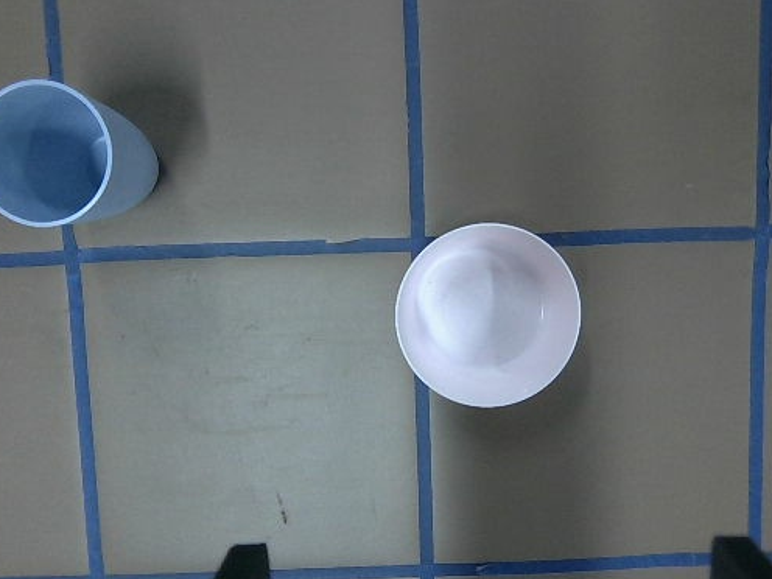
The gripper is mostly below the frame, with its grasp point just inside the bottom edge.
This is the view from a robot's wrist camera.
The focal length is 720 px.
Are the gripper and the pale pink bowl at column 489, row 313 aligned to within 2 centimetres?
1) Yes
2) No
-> 2) No
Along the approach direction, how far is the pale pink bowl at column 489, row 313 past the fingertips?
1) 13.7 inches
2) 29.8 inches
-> 1) 13.7 inches
